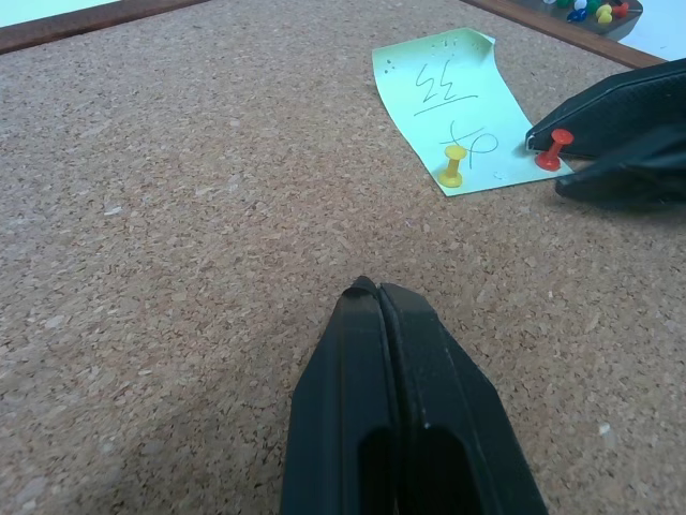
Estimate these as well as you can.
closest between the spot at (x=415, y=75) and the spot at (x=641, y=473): spot at (x=641, y=473)
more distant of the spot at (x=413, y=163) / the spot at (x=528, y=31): spot at (x=528, y=31)
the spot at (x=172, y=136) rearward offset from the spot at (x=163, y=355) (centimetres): 5
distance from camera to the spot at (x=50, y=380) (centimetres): 9
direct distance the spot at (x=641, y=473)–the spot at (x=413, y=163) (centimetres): 10
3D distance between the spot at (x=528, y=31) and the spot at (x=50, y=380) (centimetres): 25
